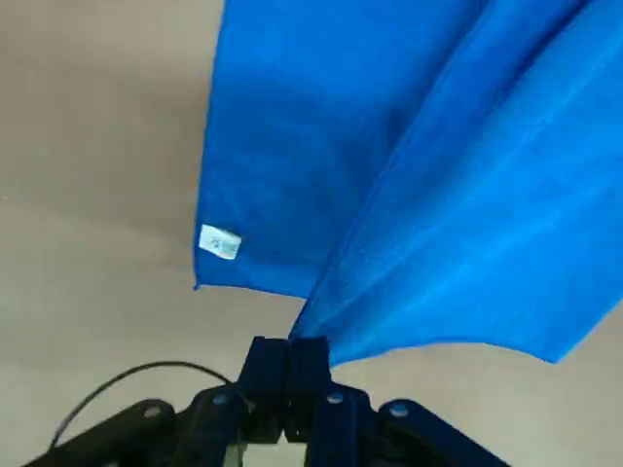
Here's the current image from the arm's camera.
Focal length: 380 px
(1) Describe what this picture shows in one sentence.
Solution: A black gripper is at the edge of a blue cloth with a small white tag, which lies partly folded on a plain beige surface.
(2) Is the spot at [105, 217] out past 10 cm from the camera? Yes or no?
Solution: Yes
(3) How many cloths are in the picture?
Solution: There is one cloth.
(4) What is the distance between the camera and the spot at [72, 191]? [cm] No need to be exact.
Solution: Roughly 30 cm from the viewpoint.
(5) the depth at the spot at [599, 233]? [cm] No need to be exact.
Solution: 31 cm from the camera.
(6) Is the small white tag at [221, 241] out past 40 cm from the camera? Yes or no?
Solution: No
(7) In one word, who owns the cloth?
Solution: Unknown
